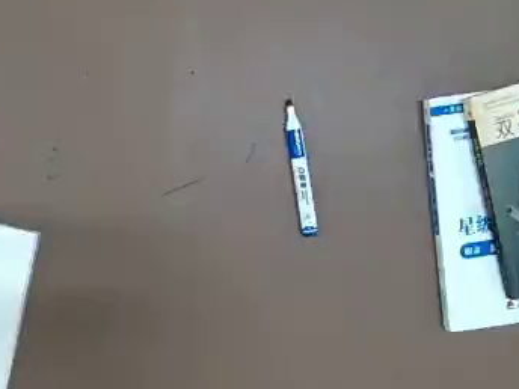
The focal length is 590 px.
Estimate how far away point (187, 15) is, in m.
0.570
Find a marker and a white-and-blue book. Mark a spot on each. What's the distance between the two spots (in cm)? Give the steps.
Marker: at (293, 127), depth ≈ 57.4 cm
White-and-blue book: at (471, 282), depth ≈ 59.5 cm
Offset in the image plane ≈ 24.2 cm
Depth offset = 59.5 - 57.4 = 2.1 cm
Distance = √(offset in the image plane² + depth offset²) = √(24.2² + 2.1²) = 24.3 cm
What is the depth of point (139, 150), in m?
0.581
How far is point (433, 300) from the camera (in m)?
0.603
